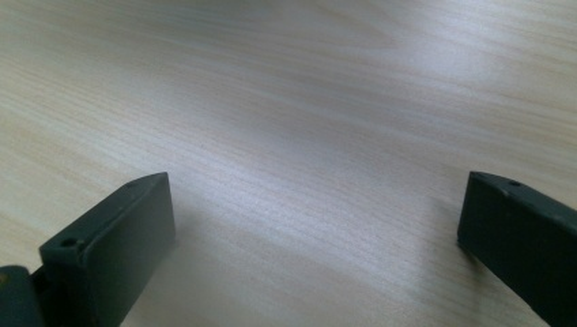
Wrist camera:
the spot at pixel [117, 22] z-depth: 14.4 cm
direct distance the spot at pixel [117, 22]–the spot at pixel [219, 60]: 5.9 cm
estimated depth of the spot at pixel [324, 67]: 13.1 cm
